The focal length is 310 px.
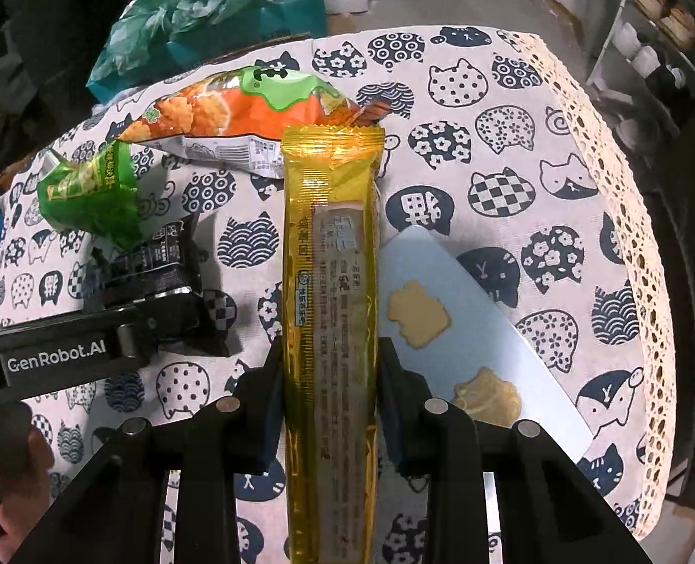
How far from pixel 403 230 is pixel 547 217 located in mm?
87

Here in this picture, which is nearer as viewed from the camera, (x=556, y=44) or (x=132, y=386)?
(x=132, y=386)

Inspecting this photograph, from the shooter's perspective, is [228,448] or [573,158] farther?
[573,158]

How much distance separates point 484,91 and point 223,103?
0.550ft

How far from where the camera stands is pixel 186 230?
0.521ft

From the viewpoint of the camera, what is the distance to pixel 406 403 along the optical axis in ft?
0.264

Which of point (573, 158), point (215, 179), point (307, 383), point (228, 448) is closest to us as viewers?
point (228, 448)

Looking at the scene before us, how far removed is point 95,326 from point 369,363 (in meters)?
0.091

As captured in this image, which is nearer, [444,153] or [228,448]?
[228,448]

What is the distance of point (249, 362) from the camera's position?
6.46 inches

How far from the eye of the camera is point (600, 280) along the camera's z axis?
5.40 inches

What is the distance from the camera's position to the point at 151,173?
0.203 metres

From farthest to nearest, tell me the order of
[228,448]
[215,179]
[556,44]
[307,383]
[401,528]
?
1. [556,44]
2. [215,179]
3. [401,528]
4. [307,383]
5. [228,448]

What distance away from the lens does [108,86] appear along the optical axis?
27.5 centimetres

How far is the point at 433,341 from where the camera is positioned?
14.6 centimetres

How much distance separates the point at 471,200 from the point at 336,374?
128 mm

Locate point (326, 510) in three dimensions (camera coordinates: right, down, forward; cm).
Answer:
(-0.6, 7.5, 8.3)

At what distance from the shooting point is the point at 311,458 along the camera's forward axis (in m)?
0.088

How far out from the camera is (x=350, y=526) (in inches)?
3.20

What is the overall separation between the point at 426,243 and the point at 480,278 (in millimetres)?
35

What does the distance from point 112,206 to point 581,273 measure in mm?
295

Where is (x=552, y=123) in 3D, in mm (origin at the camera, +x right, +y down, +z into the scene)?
(139, -104, 158)

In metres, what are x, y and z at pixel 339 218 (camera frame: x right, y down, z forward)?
(-0.003, -0.021, 0.103)
